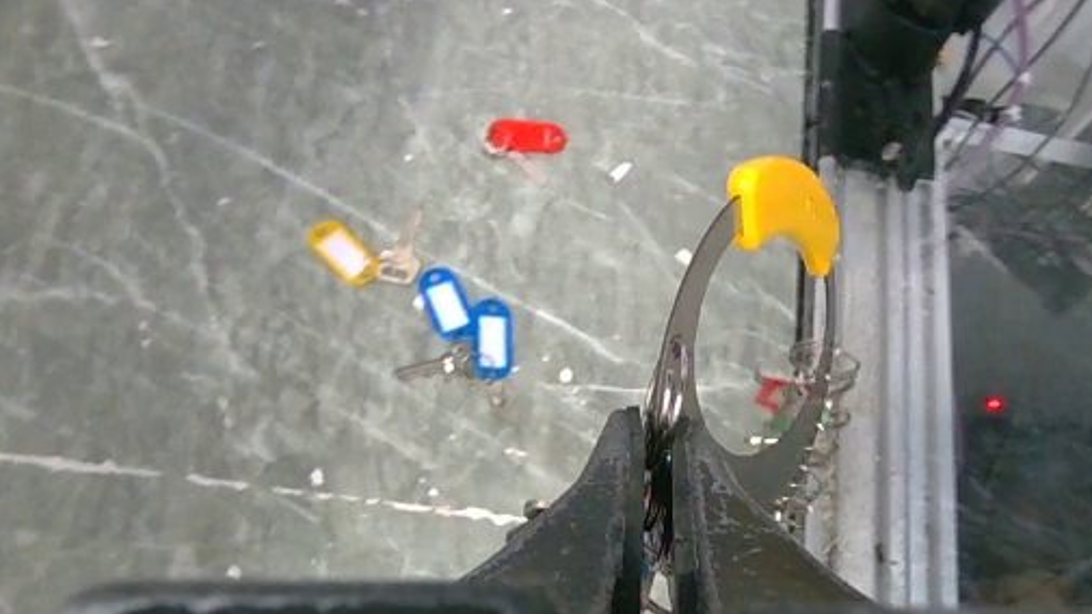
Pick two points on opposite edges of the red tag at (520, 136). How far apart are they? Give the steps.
Physical size: about 4.9 cm
Endpoints: (487, 133), (565, 140)
Apparent size = sqrt((565 - 487)^2 + (140 - 133)^2) = 78 px
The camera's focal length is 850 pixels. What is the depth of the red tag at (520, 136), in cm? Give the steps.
Depth = focal length * physical size / apparent size = 850 * 4.9 / 78 = 53.4 cm
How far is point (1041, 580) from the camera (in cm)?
48.6
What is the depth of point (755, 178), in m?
0.163
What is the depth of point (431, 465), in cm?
45.3
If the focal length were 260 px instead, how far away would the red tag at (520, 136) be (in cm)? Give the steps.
Depth = focal length * physical size / apparent size = 260 * 4.9 / 78 = 16.3 cm
